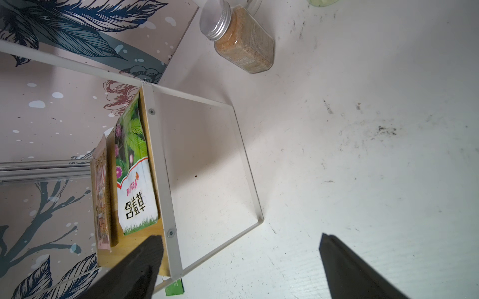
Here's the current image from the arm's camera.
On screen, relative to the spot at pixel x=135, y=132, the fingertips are lower.
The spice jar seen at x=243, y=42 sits 0.215 m from the camera.
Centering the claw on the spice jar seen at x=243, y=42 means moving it 0.002 m right and 0.104 m up.
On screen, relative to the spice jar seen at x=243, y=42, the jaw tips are lower.
